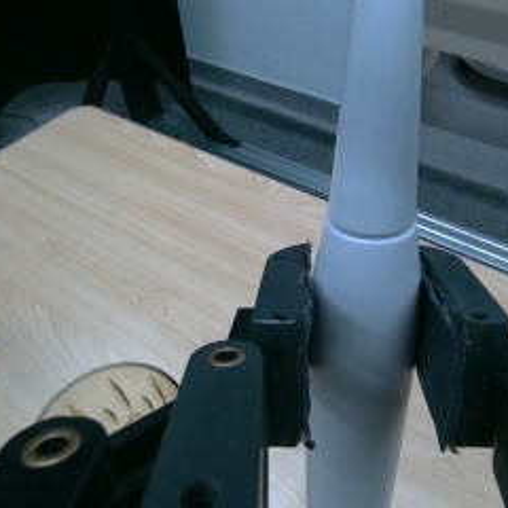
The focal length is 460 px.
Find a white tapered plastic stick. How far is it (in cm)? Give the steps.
Position in the image: (367, 276)
Endpoints: (321, 252), (418, 255)
Span in pixels = √((418 − 321)² + (255 − 252)²) = 97 px
Physical span ≈ 1.8 cm
Depth = focal length × physical span ÷ span in pixels = 460 × 1.8 ÷ 97 = 8.5 cm
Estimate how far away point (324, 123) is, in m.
1.549
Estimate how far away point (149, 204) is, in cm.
46.5
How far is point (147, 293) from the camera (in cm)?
39.6
